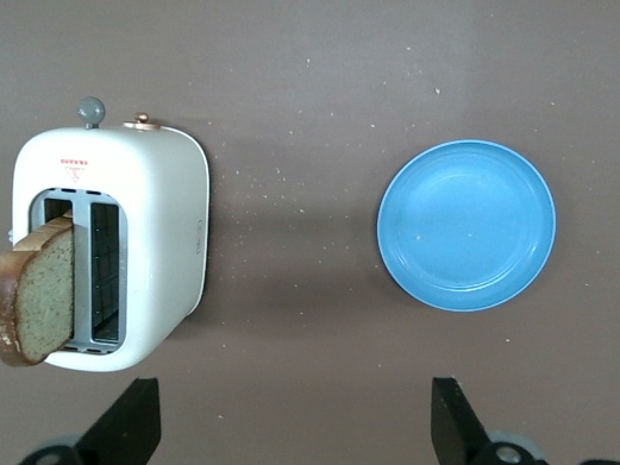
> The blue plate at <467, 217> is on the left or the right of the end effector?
right
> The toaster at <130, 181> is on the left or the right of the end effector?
left
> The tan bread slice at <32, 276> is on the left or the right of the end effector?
left
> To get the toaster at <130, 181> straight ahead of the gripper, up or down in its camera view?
up
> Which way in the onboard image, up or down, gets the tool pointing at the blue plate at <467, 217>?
up
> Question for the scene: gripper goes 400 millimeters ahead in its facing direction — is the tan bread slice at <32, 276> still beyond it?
No.
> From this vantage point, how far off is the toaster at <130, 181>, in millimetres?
387
